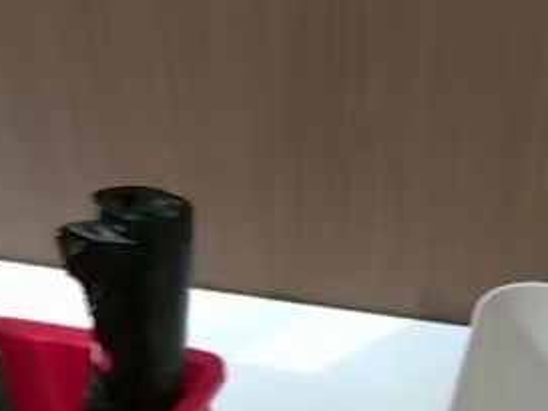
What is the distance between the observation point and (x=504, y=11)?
0.453 meters

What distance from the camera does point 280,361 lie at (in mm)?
535

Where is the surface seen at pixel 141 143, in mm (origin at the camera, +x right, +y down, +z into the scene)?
(-90, -43, 581)

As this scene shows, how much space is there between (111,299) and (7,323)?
115 mm

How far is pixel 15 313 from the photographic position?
0.608 meters

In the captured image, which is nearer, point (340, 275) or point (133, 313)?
point (133, 313)

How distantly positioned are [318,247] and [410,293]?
7.4 cm

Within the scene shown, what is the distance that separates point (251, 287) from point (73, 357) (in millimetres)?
189

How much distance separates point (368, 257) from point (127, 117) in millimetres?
194

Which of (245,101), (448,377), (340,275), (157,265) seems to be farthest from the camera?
(340,275)

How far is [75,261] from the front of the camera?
368mm

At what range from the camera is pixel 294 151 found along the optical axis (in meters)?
0.544

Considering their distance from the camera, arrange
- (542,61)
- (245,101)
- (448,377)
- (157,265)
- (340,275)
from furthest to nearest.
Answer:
(340,275) → (245,101) → (448,377) → (542,61) → (157,265)

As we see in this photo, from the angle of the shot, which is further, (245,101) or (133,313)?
(245,101)

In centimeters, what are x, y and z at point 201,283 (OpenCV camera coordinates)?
(-5.3, 6.0, 62.1)

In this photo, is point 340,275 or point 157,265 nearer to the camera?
point 157,265

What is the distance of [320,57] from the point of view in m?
0.507

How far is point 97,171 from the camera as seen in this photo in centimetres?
60.5

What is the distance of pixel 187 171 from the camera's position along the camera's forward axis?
579mm

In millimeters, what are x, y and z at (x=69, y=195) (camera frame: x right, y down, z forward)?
(-149, -7, 623)

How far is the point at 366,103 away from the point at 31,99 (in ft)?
0.799

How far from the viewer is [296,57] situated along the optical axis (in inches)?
20.19

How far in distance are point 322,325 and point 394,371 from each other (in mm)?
73
